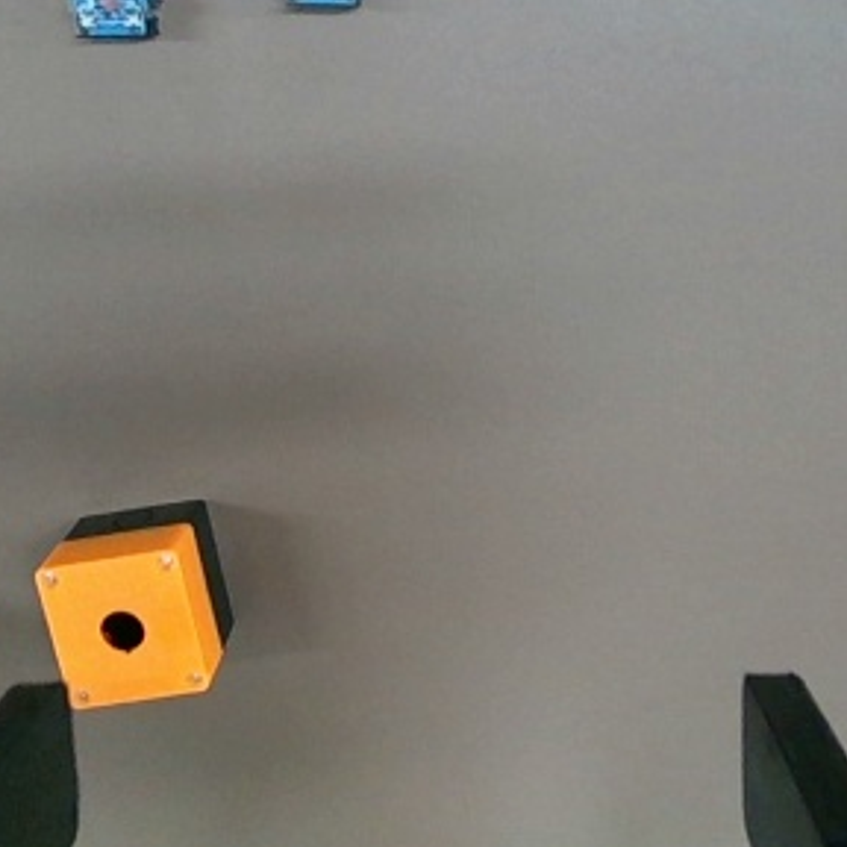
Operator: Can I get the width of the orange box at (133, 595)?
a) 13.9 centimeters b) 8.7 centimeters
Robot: b) 8.7 centimeters
